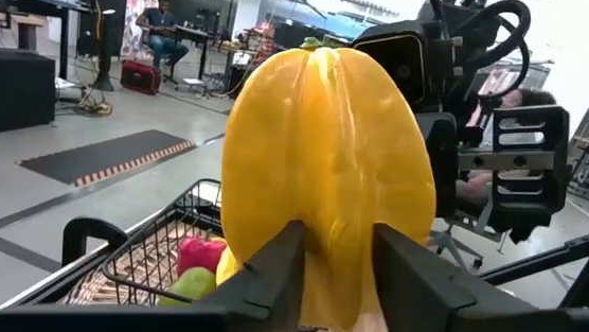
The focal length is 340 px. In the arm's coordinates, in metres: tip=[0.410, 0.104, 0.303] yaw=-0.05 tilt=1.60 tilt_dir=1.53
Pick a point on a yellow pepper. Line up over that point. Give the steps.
Yellow pepper: pixel (325, 166)
Where the gripper would land: (344, 239)
Error right in the image: about -0.012 m
Error up in the image: about -0.004 m
Image right, in the arm's axes = (cos(yaw), sin(yaw)) = (cos(-0.05), sin(-0.05)) = (0.999, -0.050)
Image up, in the arm's axes = (-sin(yaw), cos(yaw)) = (0.050, 0.999)
Move = error right * image right + error up * image up = -0.012 * (0.999, -0.050) + (-0.004) * (0.050, 0.999) = (-0.012, -0.003) m
Target = tip + move = (0.410, 0.104) + (-0.012, -0.003) = (0.398, 0.101) m
Length of the move = sqrt((-0.012)^2 + (-0.003)^2) = 0.012 m
Lined up already (within 0.02 m)? 0.012 < 0.02, so yes
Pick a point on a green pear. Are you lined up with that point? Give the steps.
Green pear: pixel (194, 284)
Where the gripper would land: (344, 239)
Error right in the image: about -0.099 m
Error up in the image: about 0.251 m, after correcting for the viewing angle (in raw pixels, the point is below the landing spot)
Image right, in the arm's axes = (cos(yaw), sin(yaw)) = (cos(-0.05), sin(-0.05)) = (0.999, -0.050)
Image up, in the arm's axes = (-sin(yaw), cos(yaw)) = (0.050, 0.999)
Move = error right * image right + error up * image up = -0.099 * (0.999, -0.050) + 0.251 * (0.050, 0.999) = (-0.086, 0.256) m
Target = tip + move = (0.410, 0.104) + (-0.086, 0.256) = (0.324, 0.360) m
Length of the move = sqrt((-0.086)^2 + 0.256^2) = 0.270 m
Lined up (within 0.02 m)? 0.270 >= 0.02, so no
